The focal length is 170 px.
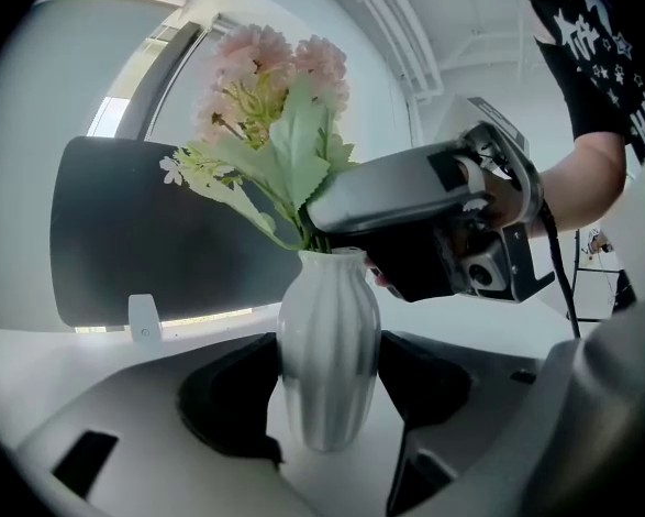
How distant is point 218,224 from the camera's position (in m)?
0.209

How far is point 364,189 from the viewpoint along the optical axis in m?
0.064

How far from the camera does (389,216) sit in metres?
0.067

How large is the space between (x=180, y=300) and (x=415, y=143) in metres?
2.020

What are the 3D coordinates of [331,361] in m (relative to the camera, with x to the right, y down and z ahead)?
(0.004, 0.045, 0.066)

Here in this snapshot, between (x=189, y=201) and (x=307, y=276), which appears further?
(x=189, y=201)

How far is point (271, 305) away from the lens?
28.9 centimetres

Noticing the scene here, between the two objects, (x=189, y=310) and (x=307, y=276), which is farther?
(x=189, y=310)

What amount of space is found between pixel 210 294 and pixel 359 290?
22.6 cm

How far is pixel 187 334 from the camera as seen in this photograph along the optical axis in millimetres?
180

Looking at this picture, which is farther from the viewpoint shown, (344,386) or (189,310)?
(189,310)

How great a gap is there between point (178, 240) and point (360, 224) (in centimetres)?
22.6

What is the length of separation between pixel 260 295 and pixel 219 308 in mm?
71

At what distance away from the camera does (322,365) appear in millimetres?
66

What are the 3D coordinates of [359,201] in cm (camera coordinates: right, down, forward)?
(1.5, -2.3, 6.5)

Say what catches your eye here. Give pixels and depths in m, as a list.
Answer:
- vase [330, 334]: 0.067 m

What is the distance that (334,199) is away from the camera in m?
0.068

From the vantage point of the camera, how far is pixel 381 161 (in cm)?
6.0
